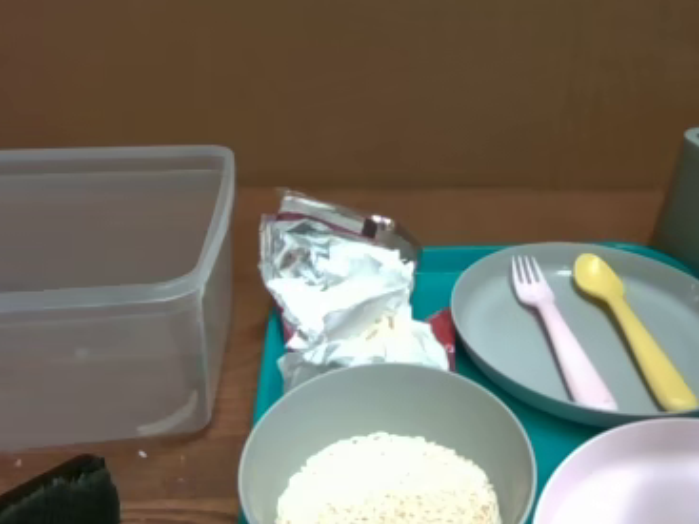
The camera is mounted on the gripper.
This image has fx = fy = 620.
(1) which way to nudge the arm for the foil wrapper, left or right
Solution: left
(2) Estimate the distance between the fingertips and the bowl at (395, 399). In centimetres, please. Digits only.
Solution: 21.0
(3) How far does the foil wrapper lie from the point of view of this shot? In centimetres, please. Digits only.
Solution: 38.8
